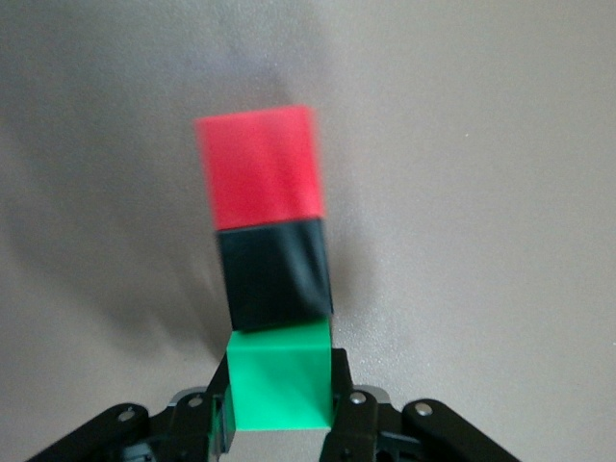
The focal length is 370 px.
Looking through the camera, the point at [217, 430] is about 4.5 in away.
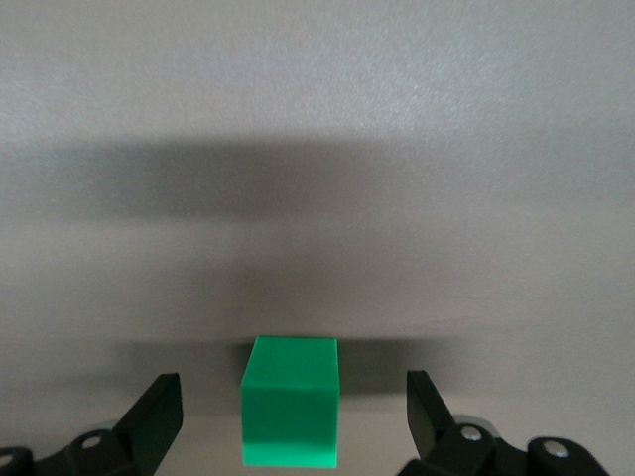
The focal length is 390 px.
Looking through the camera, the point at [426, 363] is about 6.6 in away.
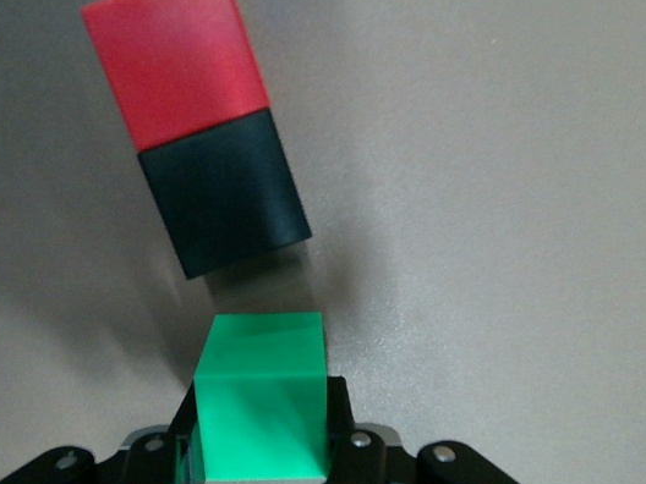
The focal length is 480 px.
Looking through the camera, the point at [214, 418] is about 4.8 in away.
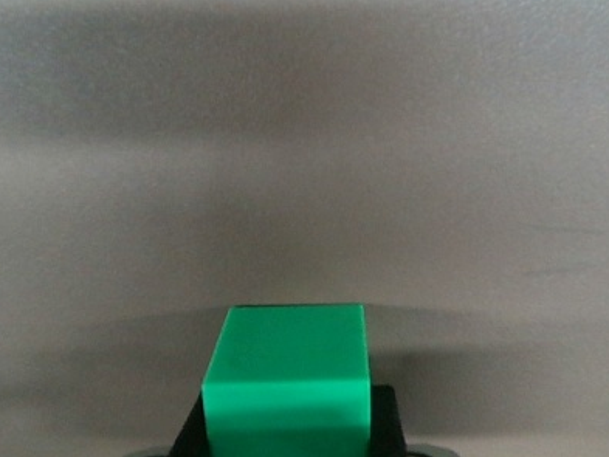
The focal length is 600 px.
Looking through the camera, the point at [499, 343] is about 6.1 in away.
